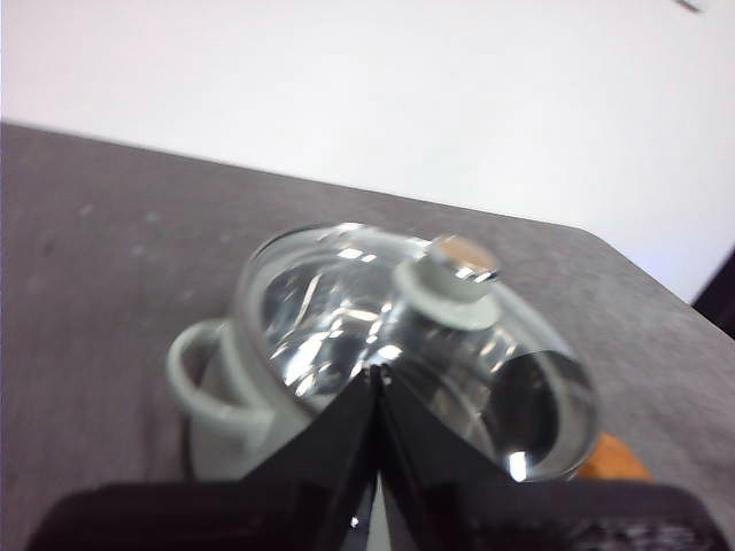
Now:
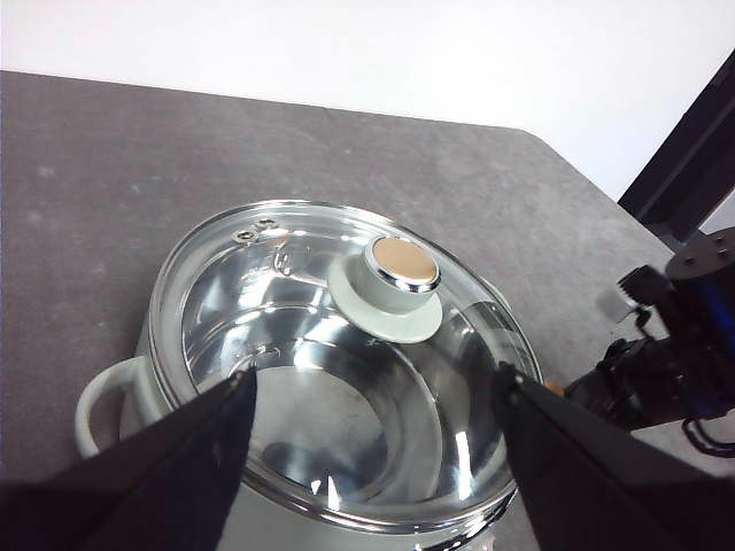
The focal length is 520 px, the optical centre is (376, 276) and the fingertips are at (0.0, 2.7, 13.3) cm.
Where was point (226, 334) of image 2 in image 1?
[296, 348]
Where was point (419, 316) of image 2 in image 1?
[476, 309]
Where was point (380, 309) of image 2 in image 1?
[443, 300]
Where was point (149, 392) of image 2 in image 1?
[237, 361]
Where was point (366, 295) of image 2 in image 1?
[433, 286]
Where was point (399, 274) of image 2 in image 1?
[463, 262]
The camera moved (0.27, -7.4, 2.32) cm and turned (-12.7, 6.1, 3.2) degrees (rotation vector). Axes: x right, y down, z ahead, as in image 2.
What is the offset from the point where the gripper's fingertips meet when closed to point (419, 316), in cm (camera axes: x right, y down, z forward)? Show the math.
Match in image 1: (476, 309)
Lens distortion: small
Without the rotation = (476, 309) rotated by (12.7, -6.1, -3.2) degrees = (419, 189)
Parallax in y = 189 - 316 = -127 px
Pixels from centre = 189 - 276 = -87 px
Depth = (focal length * move down - pixels from centre * move ahead) / parallax = (520 * (-7.4) - (-87) * 2.32) / (-127) = (-3848 - (-201.84)) / (-127) = -3646.16 / (-127) = 28.7 cm
Right of the camera = (x - centre x) * depth / focal length = (419 - 376) * 28.7 / 520 = 2.4 cm
Down from the camera = (y - centre y) * depth / focal length = (316 - 276) * 28.7 / 520 = 2.2 cm
From the fingertips = (right, down, depth) - fingertips = (2.4, 2.2, 28.7) - (0.0, 2.7, 13.3) = (2.4, -0.5, 15.4) cm
Between the fingers? no
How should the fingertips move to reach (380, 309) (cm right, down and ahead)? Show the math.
Match in image 1: (443, 300)
Lens distortion: small
Without the rotation = (443, 300) rotated by (12.7, -6.1, -3.2) degrees = (386, 182)
Parallax in y = 182 - 309 = -127 px
Pixels from centre = 182 - 276 = -94 px
Depth = (focal length * move down - pixels from centre * move ahead) / parallax = (520 * (-7.4) - (-94) * 2.32) / (-127) = (-3848 - (-218.08)) / (-127) = -3629.92 / (-127) = 28.6 cm
Right of the camera = (x - centre x) * depth / focal length = (380 - 376) * 28.6 / 520 = 0.2 cm
Down from the camera = (y - centre y) * depth / focal length = (309 - 276) * 28.6 / 520 = 1.8 cm
From the fingertips = (right, down, depth) - fingertips = (0.2, 1.8, 28.6) - (0.0, 2.7, 13.3) = (0.2, -0.9, 15.3) cm
Between the fingers? no
